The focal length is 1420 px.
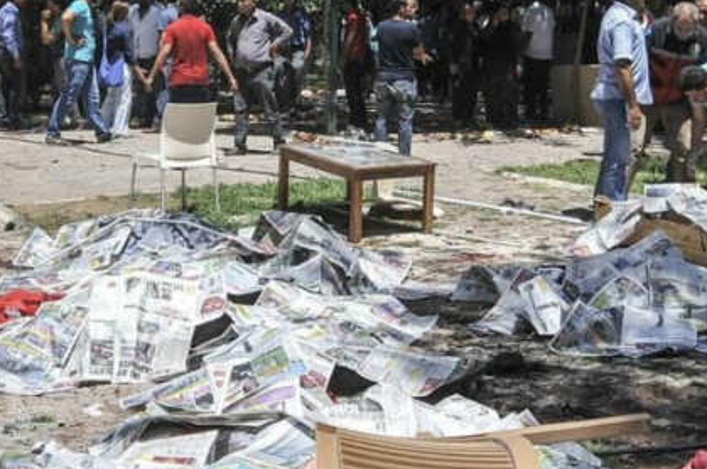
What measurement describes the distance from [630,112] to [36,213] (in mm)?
4512

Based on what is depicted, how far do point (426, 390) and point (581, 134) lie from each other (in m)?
12.8

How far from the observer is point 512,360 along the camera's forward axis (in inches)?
260

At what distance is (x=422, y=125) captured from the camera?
1885cm

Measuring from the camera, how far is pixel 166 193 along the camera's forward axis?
34.8ft

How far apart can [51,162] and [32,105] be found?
6817 mm

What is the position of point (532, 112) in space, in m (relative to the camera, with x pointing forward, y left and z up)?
(19.03, -2.41, 1.65)

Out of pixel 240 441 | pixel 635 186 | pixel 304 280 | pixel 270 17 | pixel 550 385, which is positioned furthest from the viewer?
pixel 270 17

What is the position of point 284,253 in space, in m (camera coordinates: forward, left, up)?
(8.13, 0.40, -0.11)

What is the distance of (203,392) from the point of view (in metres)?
5.70

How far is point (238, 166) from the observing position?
46.7ft

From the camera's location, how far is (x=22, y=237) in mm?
10025

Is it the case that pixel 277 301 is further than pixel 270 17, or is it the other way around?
pixel 270 17

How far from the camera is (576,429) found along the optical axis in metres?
4.26

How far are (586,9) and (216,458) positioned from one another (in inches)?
594

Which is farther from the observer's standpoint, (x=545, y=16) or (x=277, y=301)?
(x=545, y=16)

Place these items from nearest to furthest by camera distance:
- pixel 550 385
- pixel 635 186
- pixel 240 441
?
pixel 240 441 < pixel 550 385 < pixel 635 186

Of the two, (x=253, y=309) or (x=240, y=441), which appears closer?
(x=240, y=441)

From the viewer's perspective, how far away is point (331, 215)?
10.8 metres

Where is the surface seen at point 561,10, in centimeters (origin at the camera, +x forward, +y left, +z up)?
(2268, -334, 360)

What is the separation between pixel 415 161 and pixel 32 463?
18.5 feet

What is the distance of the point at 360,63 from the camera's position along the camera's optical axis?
17.9 metres

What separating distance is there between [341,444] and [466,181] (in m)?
9.47
